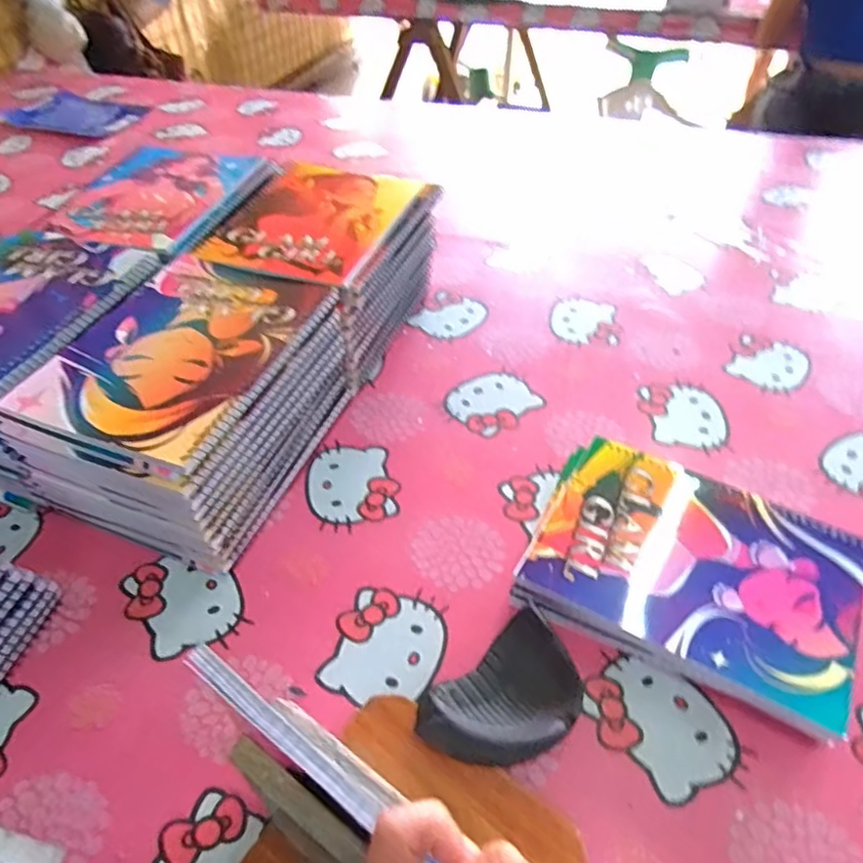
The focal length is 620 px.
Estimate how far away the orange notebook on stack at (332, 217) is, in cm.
57.5
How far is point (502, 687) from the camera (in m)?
0.353
